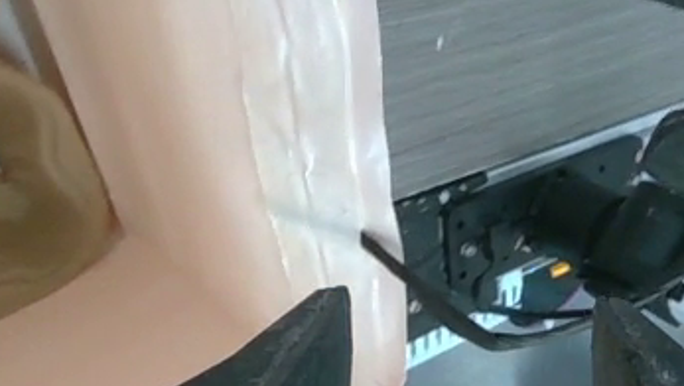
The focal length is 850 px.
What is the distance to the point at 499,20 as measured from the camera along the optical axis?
0.56 m

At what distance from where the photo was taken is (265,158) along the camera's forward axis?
23.5cm

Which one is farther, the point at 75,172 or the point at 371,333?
the point at 75,172

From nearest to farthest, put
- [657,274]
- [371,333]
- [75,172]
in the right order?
[371,333] < [75,172] < [657,274]

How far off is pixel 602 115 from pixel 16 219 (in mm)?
430

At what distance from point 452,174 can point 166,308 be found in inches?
10.90

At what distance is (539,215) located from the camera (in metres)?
0.61

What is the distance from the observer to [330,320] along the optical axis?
129 millimetres

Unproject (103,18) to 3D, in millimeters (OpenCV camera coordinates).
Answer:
(-77, -58, 299)

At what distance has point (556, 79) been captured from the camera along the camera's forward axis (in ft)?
1.98

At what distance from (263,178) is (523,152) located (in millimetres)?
399

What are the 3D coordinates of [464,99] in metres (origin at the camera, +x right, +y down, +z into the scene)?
(0.082, -0.062, 0.561)

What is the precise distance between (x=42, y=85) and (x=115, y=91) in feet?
0.21

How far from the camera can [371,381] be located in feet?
0.75

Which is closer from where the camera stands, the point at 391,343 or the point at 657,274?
the point at 391,343

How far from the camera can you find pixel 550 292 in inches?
25.64

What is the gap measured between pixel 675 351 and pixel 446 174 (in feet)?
1.56

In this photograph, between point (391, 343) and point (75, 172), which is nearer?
point (391, 343)

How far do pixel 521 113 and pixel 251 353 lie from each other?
507 millimetres

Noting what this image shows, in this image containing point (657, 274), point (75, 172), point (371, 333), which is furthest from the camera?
point (657, 274)

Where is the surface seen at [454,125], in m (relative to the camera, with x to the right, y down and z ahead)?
(0.076, -0.045, 0.564)

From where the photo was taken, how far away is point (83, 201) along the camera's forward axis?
388 millimetres

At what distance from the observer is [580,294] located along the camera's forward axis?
2.185 ft
